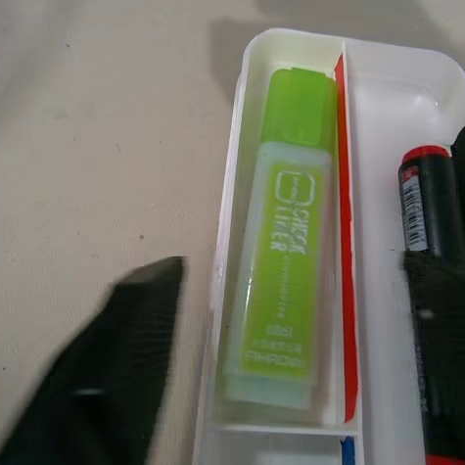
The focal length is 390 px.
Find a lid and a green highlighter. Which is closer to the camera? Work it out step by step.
Lid: at (301, 112), depth ≈ 13.2 cm
Green highlighter: at (270, 369), depth ≈ 10.1 cm
Compare the depths: 10.1 < 13.2
Closer to the camera: green highlighter
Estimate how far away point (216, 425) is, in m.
0.106
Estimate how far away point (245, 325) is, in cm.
10.4
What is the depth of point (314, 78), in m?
0.138
